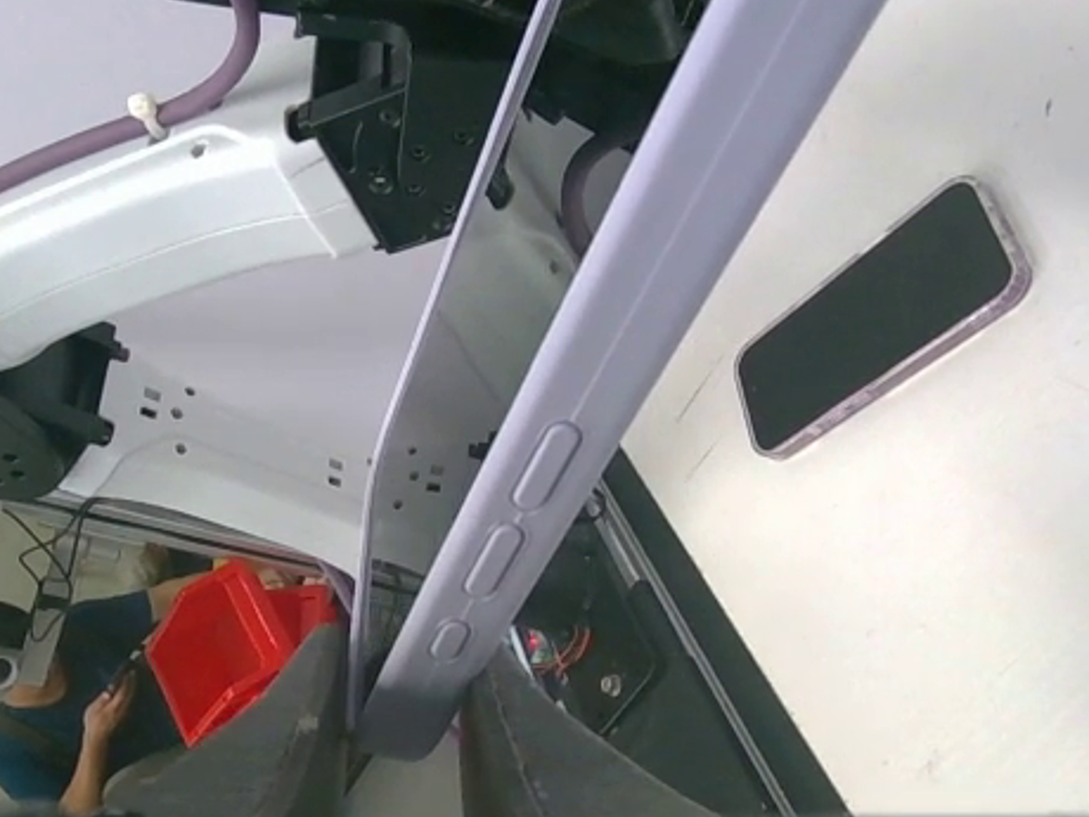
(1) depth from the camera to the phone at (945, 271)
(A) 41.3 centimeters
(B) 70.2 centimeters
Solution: (A)
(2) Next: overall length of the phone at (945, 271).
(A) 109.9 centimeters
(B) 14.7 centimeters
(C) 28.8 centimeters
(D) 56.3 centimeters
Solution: (B)
